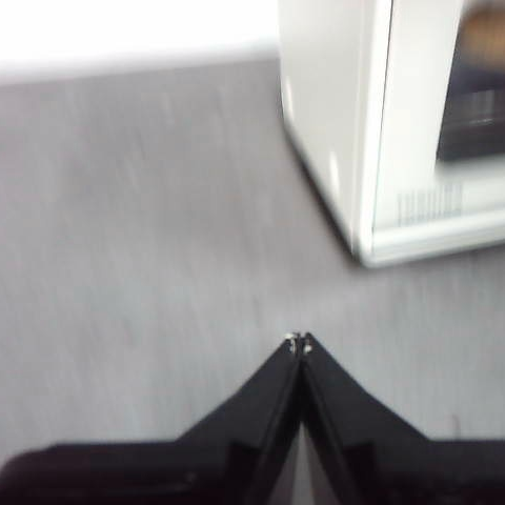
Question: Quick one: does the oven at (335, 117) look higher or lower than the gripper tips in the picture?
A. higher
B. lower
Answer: A.

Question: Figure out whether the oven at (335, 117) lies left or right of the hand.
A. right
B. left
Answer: A.

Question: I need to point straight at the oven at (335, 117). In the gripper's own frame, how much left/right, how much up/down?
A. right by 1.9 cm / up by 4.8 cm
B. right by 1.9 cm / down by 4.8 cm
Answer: A.

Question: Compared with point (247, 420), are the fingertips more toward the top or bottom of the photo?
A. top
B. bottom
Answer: A.

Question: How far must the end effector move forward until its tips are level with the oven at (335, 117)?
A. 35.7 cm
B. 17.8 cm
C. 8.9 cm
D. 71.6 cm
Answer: B.

